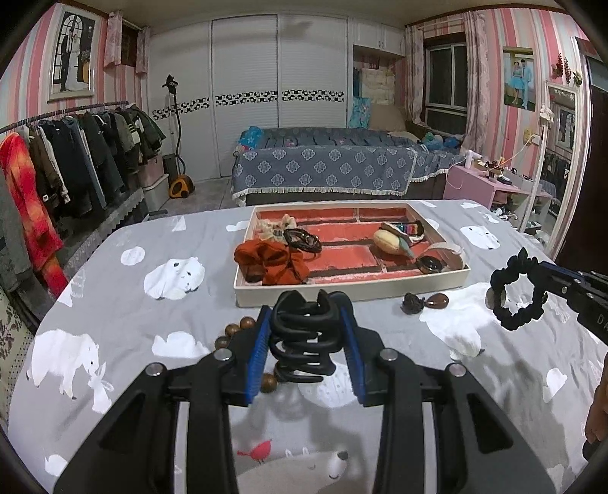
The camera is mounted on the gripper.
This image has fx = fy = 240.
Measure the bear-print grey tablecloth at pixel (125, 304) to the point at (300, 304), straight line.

1.0 feet

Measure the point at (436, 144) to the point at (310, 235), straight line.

7.4 feet

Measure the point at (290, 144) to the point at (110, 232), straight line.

6.6 feet

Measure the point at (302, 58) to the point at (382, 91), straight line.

4.4 feet

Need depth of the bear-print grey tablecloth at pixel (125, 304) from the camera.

0.9 feet

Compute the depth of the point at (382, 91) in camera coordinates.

9.7 feet

